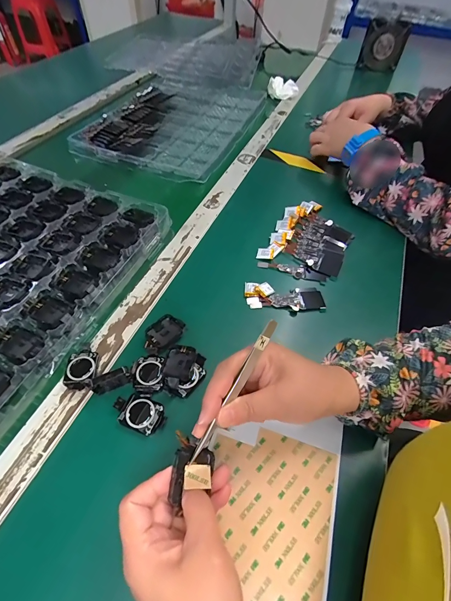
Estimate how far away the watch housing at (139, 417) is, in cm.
31.0
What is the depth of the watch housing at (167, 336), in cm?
36.5
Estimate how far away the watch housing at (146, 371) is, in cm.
33.6
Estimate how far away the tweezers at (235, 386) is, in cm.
23.9
